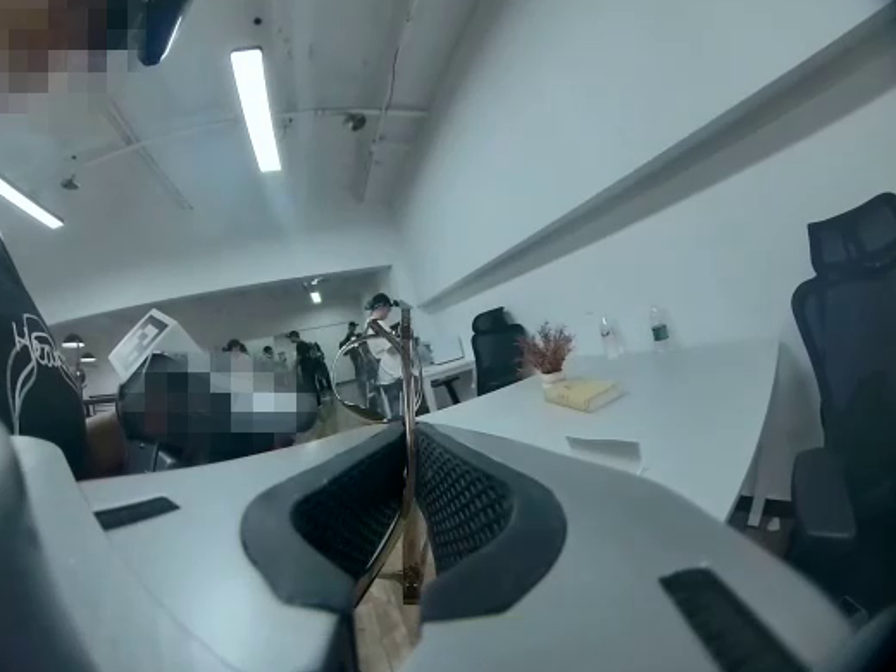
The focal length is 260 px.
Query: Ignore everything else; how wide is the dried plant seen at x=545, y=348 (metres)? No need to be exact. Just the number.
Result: 0.16
